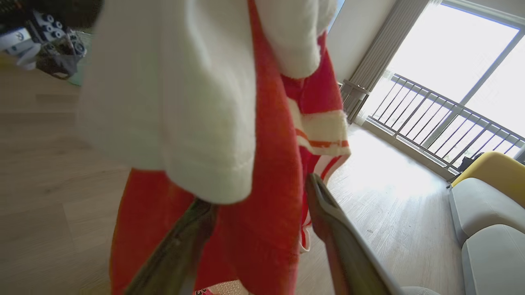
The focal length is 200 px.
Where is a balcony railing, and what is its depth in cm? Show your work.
Position in the image: (431, 122)
Endpoints: (432, 158), (460, 104)
Size in the image = √((460 − 432)² + (158 − 104)²) = 61 px
True size ≈ 73.5 cm
Depth = focal length × true size / size in the image = 200 × 73.5 / 61 = 241.0 cm
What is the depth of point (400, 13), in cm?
255.0
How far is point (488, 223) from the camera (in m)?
1.078
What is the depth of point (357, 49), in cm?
270.8
